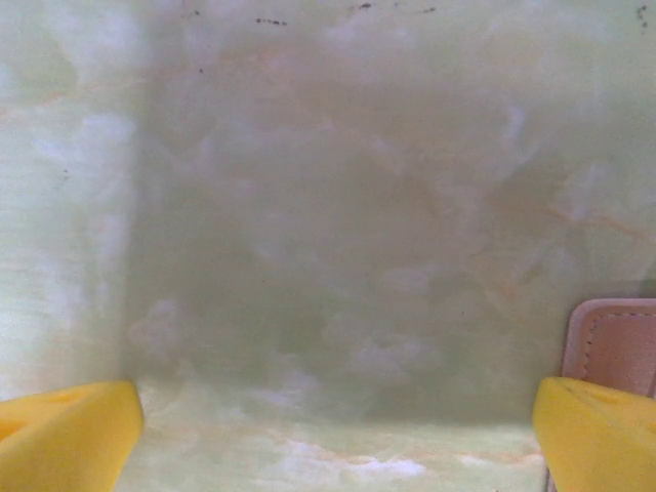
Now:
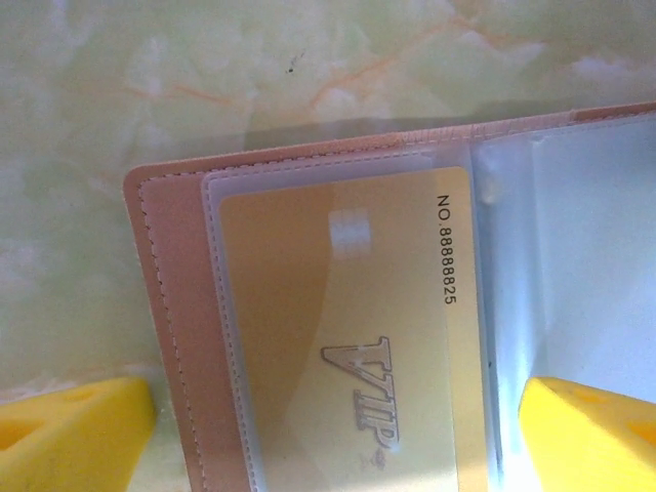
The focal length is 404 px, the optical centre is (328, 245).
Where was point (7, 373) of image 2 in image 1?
[361, 445]
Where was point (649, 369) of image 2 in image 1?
out of view
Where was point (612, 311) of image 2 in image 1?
out of view
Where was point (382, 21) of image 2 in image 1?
out of view
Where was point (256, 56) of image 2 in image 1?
out of view
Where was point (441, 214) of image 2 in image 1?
out of view
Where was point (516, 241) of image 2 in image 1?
out of view
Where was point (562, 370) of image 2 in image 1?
out of view
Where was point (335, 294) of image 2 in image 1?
out of view
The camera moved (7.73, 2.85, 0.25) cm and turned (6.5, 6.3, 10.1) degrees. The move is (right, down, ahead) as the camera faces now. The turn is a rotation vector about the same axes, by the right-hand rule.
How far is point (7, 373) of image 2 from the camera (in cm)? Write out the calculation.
Match in image 1: (361, 445)
Lens distortion: small
Without the rotation = (361, 445) rotated by (-6.5, -6.3, -10.1) degrees = (358, 498)
Parallax in x = 358 - 7 = 351 px
Pixels from centre = 358 - 328 = 30 px
Depth = (focal length × move right - pixels from centre × move ahead) / parallax = (404 × 7.73 - 30 × 0.25) / 351 = (3122.92 - 7.5) / 351 = 3115.42 / 351 = 8.9 cm
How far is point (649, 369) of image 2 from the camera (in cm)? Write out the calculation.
Match in image 1: out of view, so can't triangulate
Depth by eye ≈ 10.4 cm
